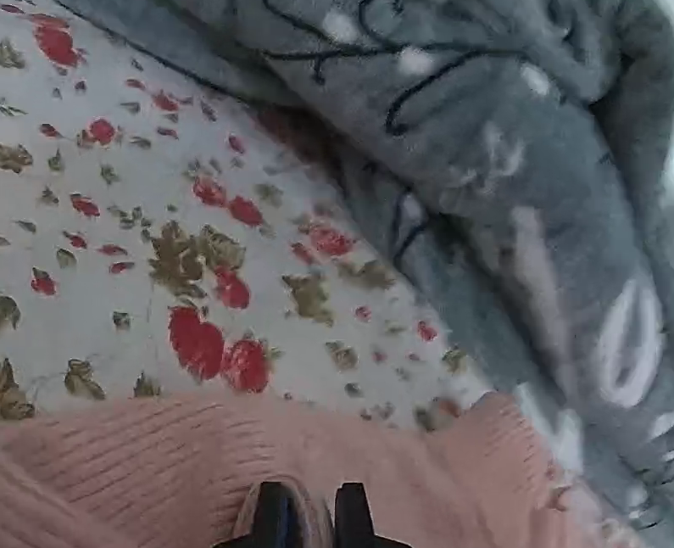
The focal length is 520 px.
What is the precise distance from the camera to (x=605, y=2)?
0.843ft

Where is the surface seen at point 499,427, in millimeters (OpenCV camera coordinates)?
(72, 65, 215)

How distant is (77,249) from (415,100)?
155 millimetres

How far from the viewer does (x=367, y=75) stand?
21.9 cm

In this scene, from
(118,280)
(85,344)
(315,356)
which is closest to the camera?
(85,344)

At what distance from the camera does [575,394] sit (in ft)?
0.991

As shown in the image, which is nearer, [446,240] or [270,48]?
[270,48]

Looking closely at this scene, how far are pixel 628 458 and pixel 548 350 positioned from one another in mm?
136

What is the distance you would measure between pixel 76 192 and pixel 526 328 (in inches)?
9.68

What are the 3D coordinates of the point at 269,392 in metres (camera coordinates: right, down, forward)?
(-0.021, 0.036, 0.158)

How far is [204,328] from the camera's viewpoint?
0.157 metres

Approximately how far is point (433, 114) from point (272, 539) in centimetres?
19.1

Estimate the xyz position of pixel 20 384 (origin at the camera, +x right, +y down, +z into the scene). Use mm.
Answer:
(-70, 22, 98)

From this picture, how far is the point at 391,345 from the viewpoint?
0.233 metres

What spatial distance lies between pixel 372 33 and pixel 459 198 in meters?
0.090

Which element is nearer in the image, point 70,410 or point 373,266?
point 70,410

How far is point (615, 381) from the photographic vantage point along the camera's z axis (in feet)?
0.953

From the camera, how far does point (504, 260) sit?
26.5 centimetres

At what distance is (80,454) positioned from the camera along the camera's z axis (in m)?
0.097

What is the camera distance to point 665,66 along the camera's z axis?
0.259 m

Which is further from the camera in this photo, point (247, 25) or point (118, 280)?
point (247, 25)

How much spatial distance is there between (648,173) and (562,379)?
0.470ft

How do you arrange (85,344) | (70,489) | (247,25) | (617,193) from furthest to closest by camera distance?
1. (617,193)
2. (247,25)
3. (85,344)
4. (70,489)
